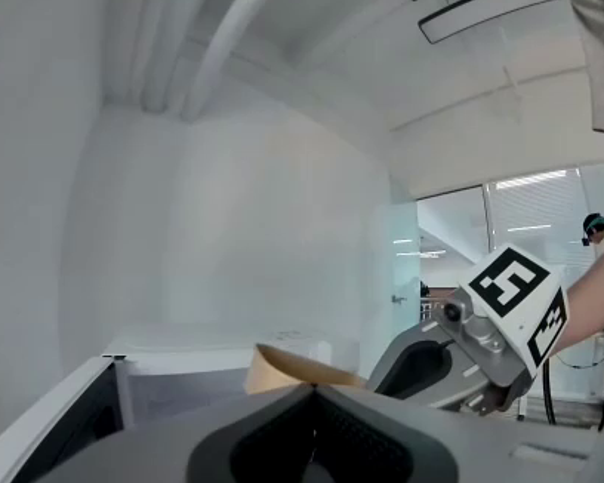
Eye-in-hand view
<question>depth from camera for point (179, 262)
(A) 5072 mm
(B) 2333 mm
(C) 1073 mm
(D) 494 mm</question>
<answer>(C) 1073 mm</answer>
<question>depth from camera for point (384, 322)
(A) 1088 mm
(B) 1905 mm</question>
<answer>(B) 1905 mm</answer>
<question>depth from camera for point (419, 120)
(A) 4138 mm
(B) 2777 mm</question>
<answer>(B) 2777 mm</answer>
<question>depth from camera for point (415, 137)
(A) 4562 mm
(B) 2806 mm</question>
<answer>(B) 2806 mm</answer>
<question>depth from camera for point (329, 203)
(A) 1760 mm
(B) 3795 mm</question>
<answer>(A) 1760 mm</answer>
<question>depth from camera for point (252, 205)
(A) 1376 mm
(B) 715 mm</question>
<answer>(A) 1376 mm</answer>
